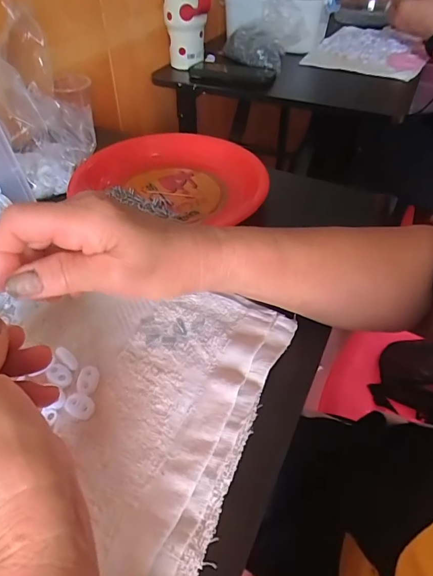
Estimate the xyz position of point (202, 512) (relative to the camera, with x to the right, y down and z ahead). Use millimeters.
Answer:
(-8, 129, 240)

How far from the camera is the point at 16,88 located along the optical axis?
0.416m

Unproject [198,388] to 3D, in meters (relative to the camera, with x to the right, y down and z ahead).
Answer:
(-0.013, 0.073, 0.295)

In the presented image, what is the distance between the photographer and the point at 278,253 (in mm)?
277

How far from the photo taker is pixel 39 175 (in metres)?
0.479

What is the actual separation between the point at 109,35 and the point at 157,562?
2.513 feet

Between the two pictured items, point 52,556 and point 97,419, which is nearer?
point 52,556

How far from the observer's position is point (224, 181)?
0.489 m

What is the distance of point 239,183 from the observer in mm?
472

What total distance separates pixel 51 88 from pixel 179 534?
0.536m

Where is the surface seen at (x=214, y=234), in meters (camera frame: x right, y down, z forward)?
(-0.001, -0.036, 0.267)

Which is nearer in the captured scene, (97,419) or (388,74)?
(97,419)

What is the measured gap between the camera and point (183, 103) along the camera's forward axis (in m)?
0.799

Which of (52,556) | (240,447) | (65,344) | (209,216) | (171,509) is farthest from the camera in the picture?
(209,216)

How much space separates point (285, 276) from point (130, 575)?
19.5 centimetres

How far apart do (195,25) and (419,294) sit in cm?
68.5

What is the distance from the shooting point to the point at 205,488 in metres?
0.247

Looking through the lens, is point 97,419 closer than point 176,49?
Yes

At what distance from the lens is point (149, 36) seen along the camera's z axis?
75.8 centimetres

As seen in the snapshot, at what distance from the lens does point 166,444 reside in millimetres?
266

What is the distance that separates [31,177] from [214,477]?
40.3 centimetres

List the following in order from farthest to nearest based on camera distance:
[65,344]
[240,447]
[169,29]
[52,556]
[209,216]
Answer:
1. [169,29]
2. [209,216]
3. [65,344]
4. [240,447]
5. [52,556]

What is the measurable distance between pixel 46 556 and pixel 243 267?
17.8 centimetres
